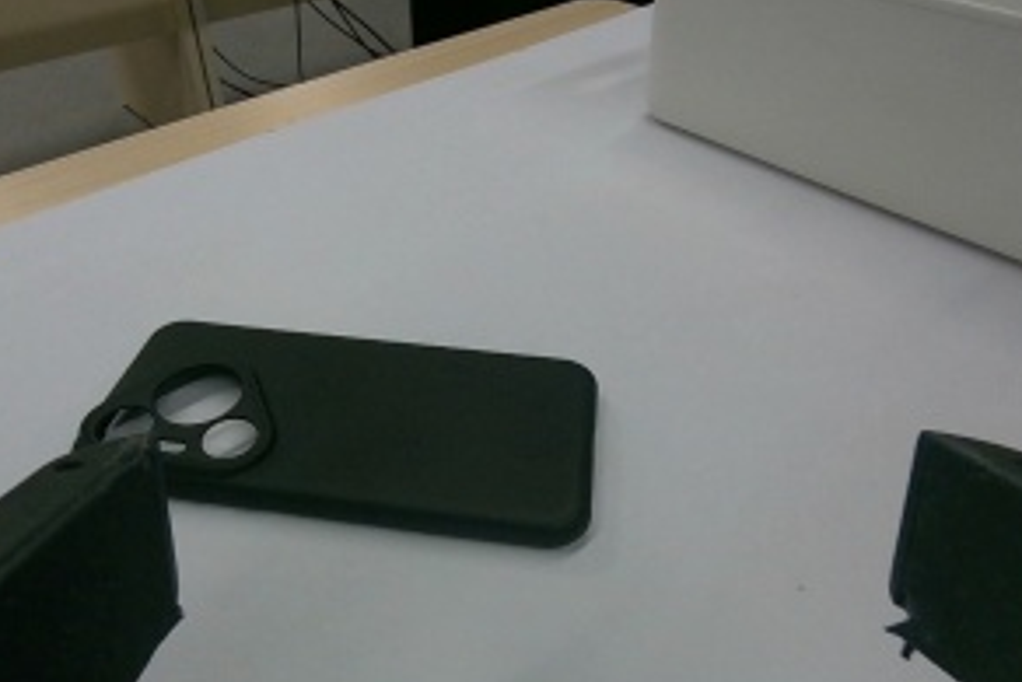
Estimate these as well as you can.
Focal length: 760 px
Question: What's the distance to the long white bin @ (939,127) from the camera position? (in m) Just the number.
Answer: 0.327

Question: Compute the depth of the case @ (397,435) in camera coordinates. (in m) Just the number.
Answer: 0.243

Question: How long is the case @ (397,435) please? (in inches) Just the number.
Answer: 6.4

